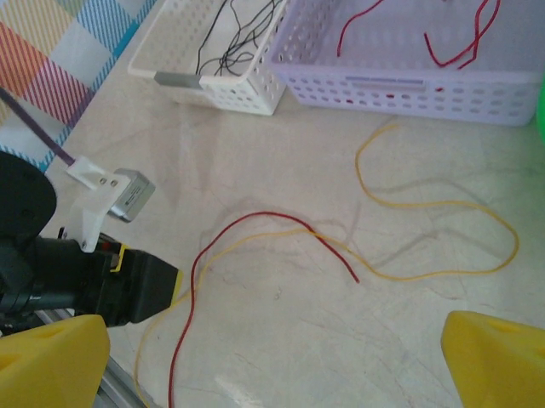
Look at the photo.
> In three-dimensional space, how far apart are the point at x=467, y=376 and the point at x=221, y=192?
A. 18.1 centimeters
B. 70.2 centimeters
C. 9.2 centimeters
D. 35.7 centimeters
D
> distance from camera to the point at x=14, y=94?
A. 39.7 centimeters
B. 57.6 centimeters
B
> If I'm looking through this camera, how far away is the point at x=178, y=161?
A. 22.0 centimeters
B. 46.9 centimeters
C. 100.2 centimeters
B
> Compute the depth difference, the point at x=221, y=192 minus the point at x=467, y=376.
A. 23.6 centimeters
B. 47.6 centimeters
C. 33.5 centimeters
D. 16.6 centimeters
C
